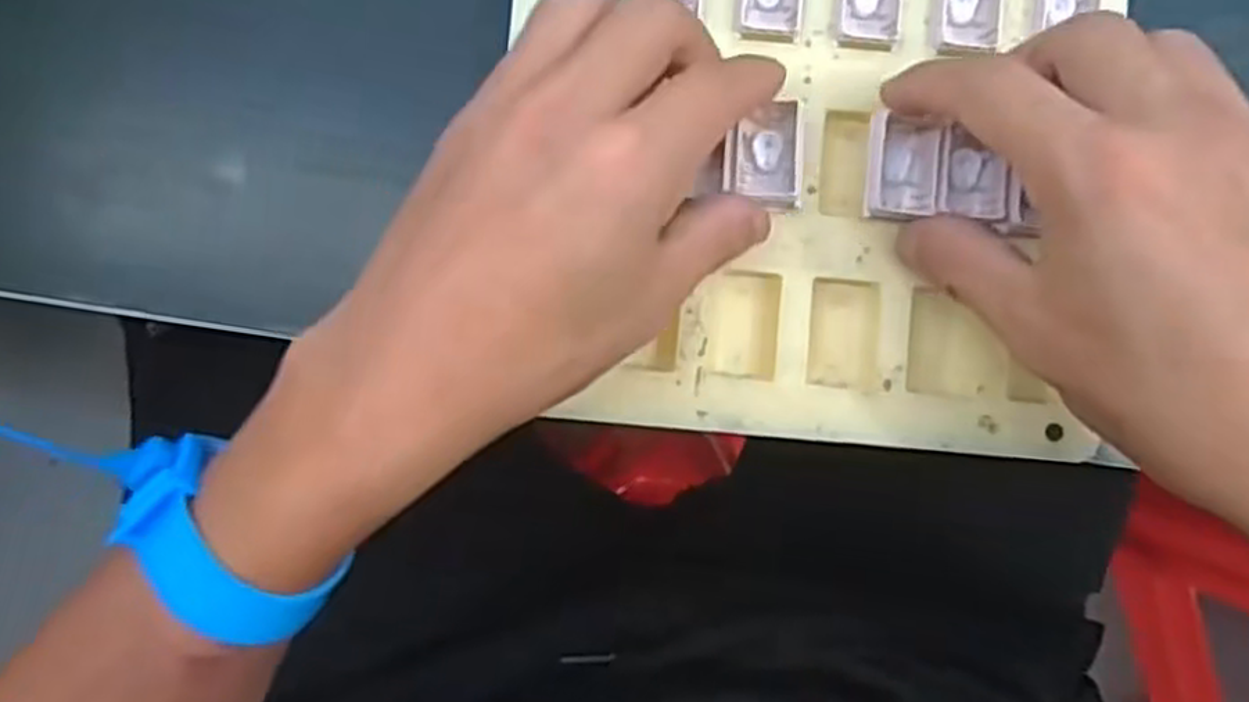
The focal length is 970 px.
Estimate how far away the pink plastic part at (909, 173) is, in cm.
30.4
